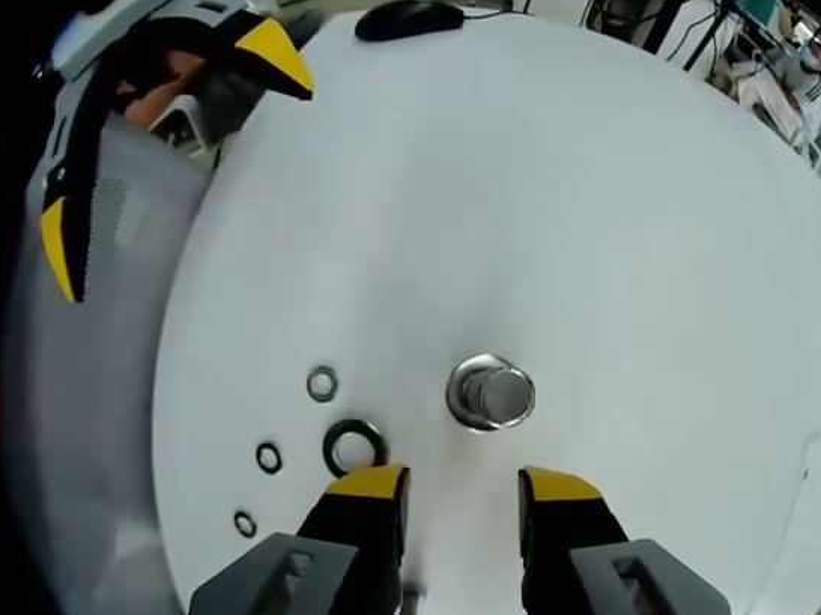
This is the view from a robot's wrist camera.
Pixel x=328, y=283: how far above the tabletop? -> 0 cm
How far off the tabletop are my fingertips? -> 2 cm
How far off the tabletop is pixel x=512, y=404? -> 6 cm
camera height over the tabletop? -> 16 cm
